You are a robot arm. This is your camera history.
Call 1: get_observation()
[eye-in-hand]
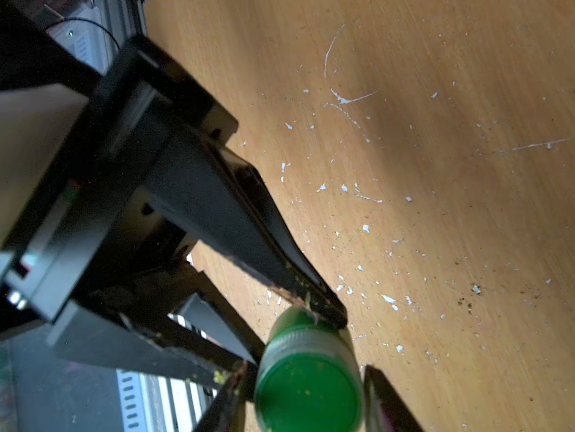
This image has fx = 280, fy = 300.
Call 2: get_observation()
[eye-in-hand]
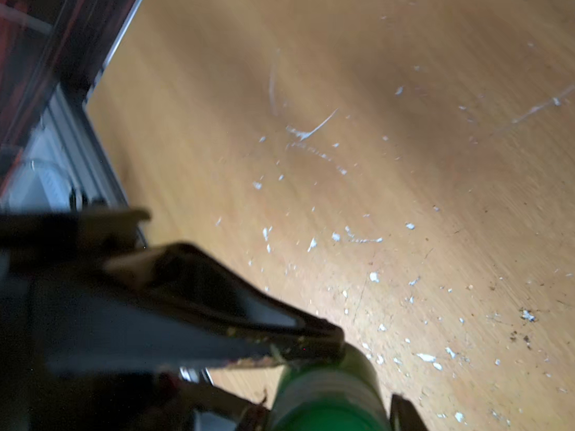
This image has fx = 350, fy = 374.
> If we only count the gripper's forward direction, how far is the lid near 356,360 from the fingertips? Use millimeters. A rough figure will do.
11
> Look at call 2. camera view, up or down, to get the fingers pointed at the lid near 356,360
up
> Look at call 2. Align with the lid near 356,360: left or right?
right
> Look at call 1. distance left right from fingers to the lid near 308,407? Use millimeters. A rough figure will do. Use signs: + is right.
+3
